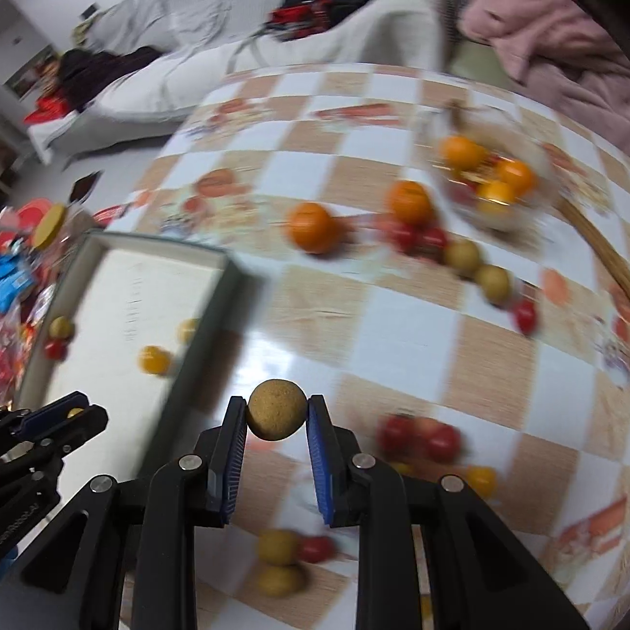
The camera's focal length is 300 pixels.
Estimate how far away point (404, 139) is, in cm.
23.1
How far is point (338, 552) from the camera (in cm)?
14.9
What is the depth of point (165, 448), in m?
0.191
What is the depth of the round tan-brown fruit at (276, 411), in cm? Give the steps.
Real span ≈ 2.4 cm
Edge pixels: (276, 379), (276, 441)
Apparent span = 441 − 379 = 62 px
Depth = focal length × real span / apparent span = 300 × 2.4 / 62 = 11.6 cm
